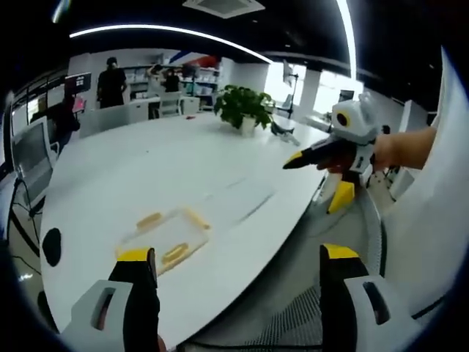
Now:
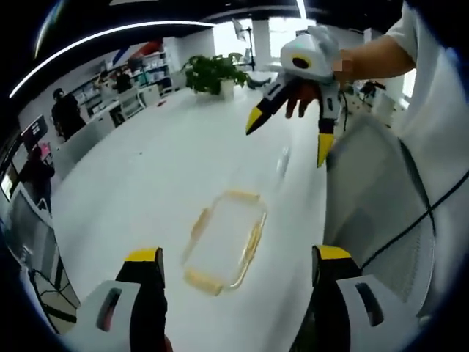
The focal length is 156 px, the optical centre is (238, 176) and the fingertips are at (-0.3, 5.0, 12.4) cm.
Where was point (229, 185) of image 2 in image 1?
[193, 206]
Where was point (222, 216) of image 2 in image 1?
[169, 227]
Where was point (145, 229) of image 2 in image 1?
[113, 208]
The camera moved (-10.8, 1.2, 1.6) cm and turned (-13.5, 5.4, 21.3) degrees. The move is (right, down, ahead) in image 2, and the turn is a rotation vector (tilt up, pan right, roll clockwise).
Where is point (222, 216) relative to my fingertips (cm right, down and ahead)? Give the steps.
Same point in image 1: (169, 227)
Lens distortion: too large to triangulate
Estimated depth: about 29.4 cm
Right of the camera: about -3.1 cm
Down from the camera: about 7.7 cm
From the fingertips = (right, down, depth) - fingertips = (-3.1, 7.7, 29.4) - (-0.3, 5.0, 12.4) = (-2.8, 2.7, 17.0) cm
Would the fingertips close on that exact spot? no
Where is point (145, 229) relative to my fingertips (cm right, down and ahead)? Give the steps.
Same point in image 1: (113, 208)
Lens distortion: too large to triangulate
Estimated depth: about 27.9 cm
Right of the camera: about -20.1 cm
Down from the camera: about 11.5 cm
From the fingertips = (right, down, depth) - fingertips = (-20.1, 11.5, 27.9) - (-0.3, 5.0, 12.4) = (-19.8, 6.5, 15.5) cm
Would the fingertips close on that exact spot? no
